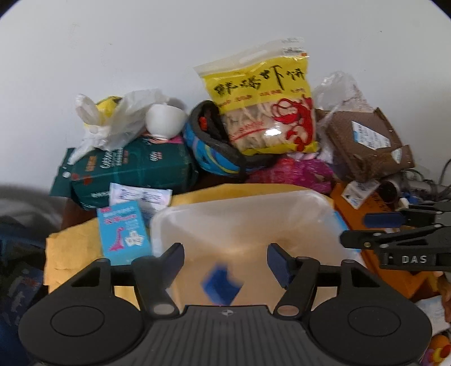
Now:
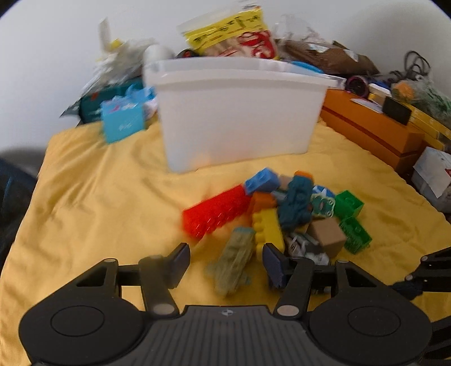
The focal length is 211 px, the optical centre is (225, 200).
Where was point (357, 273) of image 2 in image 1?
on the gripper
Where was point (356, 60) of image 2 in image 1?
[399, 161]
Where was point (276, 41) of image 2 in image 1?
[317, 117]
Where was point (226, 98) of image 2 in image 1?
hidden
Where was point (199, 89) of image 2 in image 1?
hidden
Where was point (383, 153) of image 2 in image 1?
hidden
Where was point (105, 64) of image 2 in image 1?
[96, 138]
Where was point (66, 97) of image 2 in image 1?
[56, 142]
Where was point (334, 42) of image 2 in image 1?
[377, 110]
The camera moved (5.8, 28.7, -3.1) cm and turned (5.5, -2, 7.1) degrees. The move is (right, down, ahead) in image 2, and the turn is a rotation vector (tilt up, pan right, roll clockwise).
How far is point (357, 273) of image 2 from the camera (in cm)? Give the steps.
In image 1: it moves with the camera, so can't triangulate
Depth ≈ 7.7 cm
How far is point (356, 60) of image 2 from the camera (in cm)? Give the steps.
In image 1: (399, 161)
Lens distortion: too large to triangulate
Depth ≈ 41.2 cm
